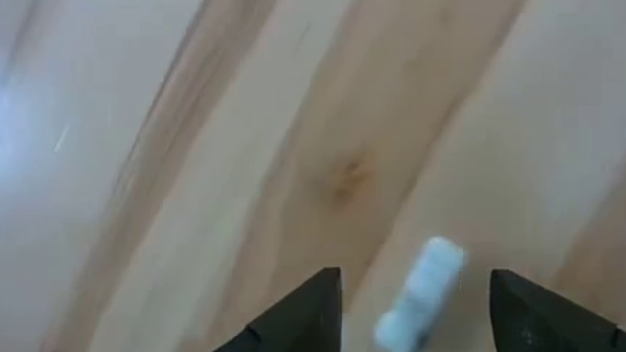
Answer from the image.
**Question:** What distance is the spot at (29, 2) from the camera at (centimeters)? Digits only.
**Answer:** 17.0

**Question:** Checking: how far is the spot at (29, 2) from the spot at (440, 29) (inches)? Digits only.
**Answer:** 5.3

